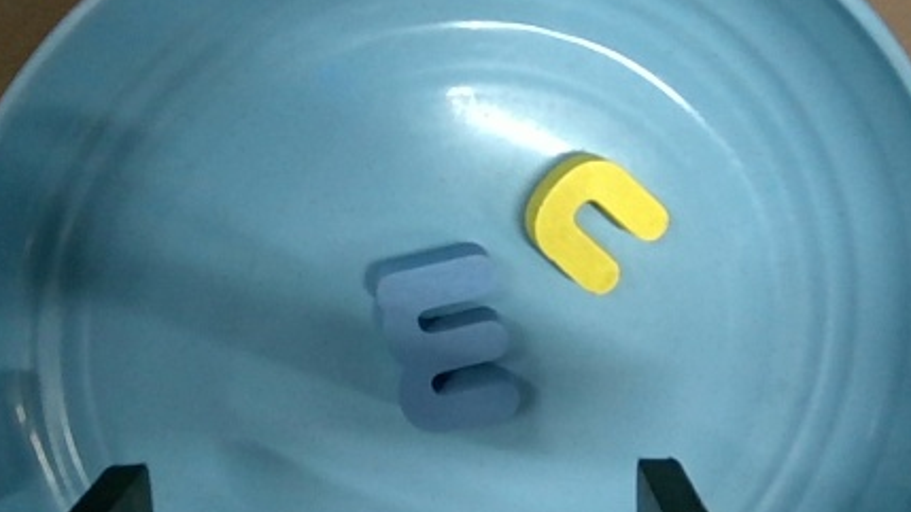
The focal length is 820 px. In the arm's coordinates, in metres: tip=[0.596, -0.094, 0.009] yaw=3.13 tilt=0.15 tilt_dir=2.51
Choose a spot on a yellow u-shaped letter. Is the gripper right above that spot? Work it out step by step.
Yellow u-shaped letter: at (585, 179)
Spot straight below the gripper: (393, 445)
Gap right in the picture ≈ 0.037 m
Gap up in the picture ≈ 0.058 m
Picture right, in the arm's axes = (cos(yaw), sin(yaw)) = (cos(3.13), sin(3.13)) = (-1.000, 0.012)
Picture up, in the arm's axes = (-sin(yaw), cos(yaw)) = (-0.012, -1.000)
Move = gap right × picture right + gap up × picture up = 0.037 × (-1.000, 0.012) + 0.058 × (-0.012, -1.000) = (-0.038, -0.058) m
New position = tip + move = (0.596, -0.094) + (-0.038, -0.058) = (0.558, -0.152) m
Length of the move = √((-0.038)² + (-0.058)²) = 0.069 m
Lined up (within 0.02 m)? 0.069 ≥ 0.02, so no
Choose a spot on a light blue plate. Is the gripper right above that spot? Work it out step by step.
Light blue plate: at (334, 79)
Spot straight below the gripper: (393, 445)
Gap right in the picture ≈ -0.010 m
Gap up in the picture ≈ 0.078 m
Picture right, in the arm's axes = (cos(yaw), sin(yaw)) = (cos(3.13), sin(3.13)) = (-1.000, 0.012)
Picture up, in the arm's axes = (-sin(yaw), cos(yaw)) = (-0.012, -1.000)
Move = gap right × picture right + gap up × picture up = -0.010 × (-1.000, 0.012) + 0.078 × (-0.012, -1.000) = (0.009, -0.078) m
New position = tip + move = (0.596, -0.094) + (0.009, -0.078) = (0.605, -0.172) m
Length of the move = √(0.009² + (-0.078)²) = 0.079 m
Lined up (within 0.02 m)? 0.079 ≥ 0.02, so no
